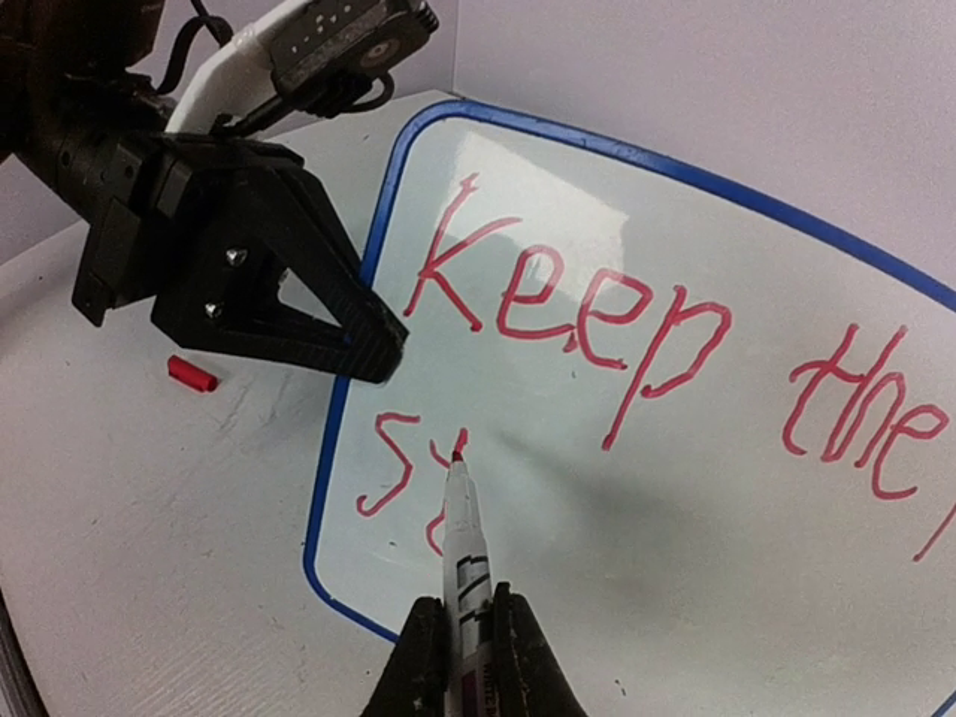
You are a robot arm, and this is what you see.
Give the along-axis distance from the fingertip plane to the white marker at pixel (466, 562).
Answer: 10 millimetres
Tell me the sideways distance I'd have to cover to line up with the white marker at pixel (466, 562).
Answer: left 2 millimetres
